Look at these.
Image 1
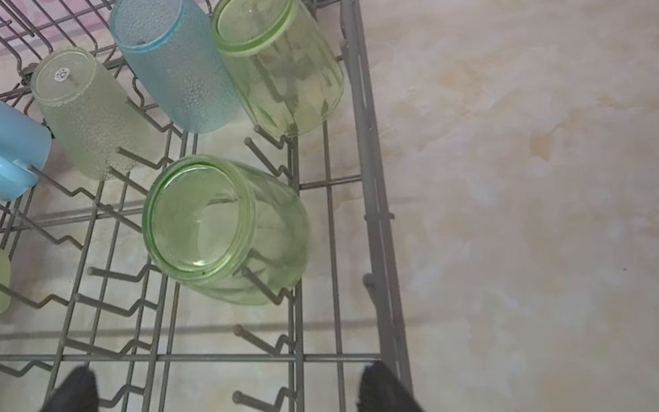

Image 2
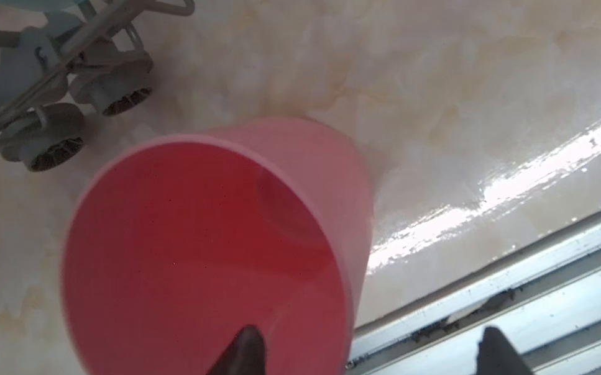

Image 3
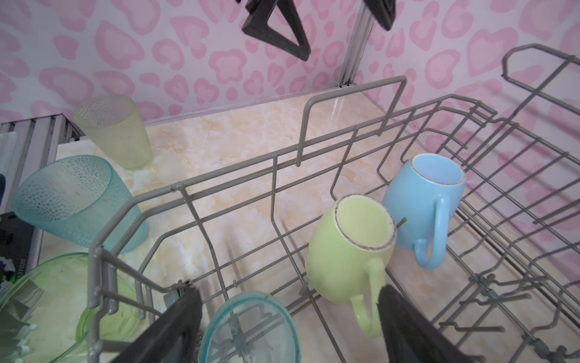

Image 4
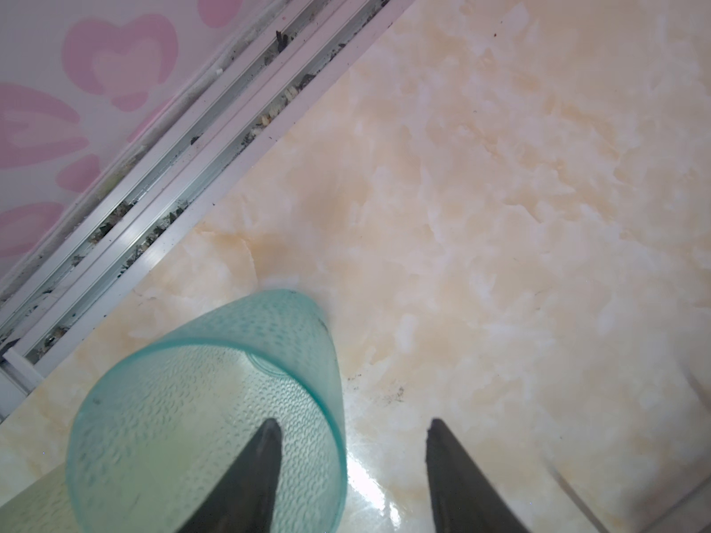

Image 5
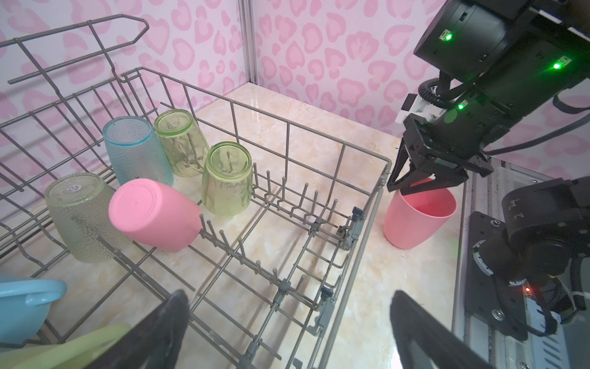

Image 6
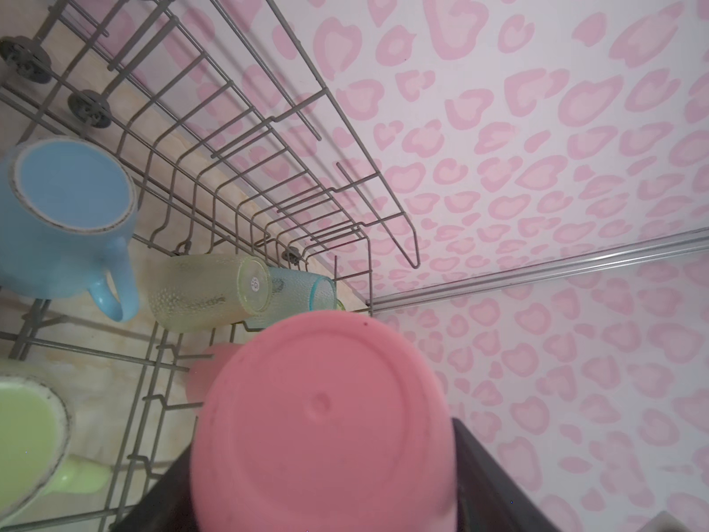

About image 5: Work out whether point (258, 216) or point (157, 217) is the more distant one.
point (258, 216)
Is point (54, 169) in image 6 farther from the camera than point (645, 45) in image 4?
no
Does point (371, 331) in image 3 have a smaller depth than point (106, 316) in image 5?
yes
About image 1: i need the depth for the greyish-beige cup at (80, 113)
about 30.9 cm
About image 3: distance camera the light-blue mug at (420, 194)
about 23.2 cm
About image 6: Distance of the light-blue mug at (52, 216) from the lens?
about 14.7 cm
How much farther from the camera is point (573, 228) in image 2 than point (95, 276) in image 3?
5.3 cm
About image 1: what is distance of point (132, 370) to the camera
about 33.8 cm
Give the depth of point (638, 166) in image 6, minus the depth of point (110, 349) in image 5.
46.8 cm
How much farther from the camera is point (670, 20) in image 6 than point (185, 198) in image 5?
8.9 cm
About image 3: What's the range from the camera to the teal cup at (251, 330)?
about 12.8 cm
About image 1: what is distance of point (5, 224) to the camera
about 43.5 cm
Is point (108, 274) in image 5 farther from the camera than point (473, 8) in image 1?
no
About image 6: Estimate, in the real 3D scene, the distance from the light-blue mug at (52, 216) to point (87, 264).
about 3.6 cm
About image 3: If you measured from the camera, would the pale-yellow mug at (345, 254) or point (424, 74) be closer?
the pale-yellow mug at (345, 254)
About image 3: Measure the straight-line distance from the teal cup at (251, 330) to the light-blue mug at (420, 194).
about 21.7 cm
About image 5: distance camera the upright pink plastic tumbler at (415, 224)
about 29.7 cm
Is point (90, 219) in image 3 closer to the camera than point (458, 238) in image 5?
yes
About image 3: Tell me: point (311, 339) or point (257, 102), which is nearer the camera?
point (311, 339)
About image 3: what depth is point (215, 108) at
about 55.8 cm
